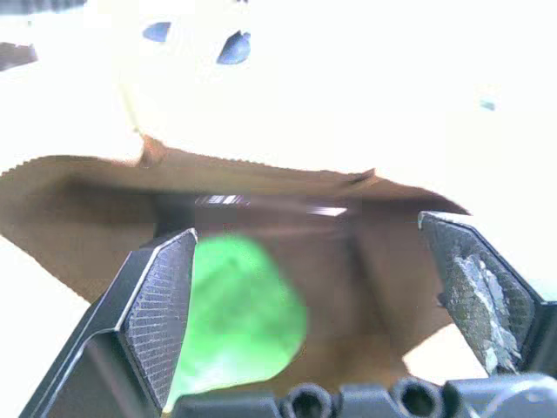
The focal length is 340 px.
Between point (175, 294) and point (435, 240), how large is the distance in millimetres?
74

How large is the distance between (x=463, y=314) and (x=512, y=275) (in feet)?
0.073

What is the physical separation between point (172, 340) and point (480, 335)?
72 mm

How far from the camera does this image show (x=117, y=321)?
0.061 metres

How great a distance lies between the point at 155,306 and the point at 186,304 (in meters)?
0.024

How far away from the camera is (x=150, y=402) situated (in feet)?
0.231

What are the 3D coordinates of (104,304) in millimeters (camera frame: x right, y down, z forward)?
(-33, 18, 66)

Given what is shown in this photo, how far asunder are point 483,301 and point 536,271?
0.013 m

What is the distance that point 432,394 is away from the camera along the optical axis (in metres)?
0.060

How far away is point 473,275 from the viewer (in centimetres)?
7.8

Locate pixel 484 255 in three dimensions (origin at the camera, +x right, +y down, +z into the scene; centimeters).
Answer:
(4.6, 1.0, 7.5)

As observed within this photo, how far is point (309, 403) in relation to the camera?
0.063m

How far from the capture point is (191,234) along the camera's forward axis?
4.12 inches

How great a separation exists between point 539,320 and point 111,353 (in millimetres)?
77

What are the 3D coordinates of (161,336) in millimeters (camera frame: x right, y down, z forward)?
(-25, 28, 75)

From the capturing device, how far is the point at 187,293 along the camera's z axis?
3.82 inches

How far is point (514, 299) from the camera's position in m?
0.065

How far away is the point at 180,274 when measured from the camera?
0.302 feet
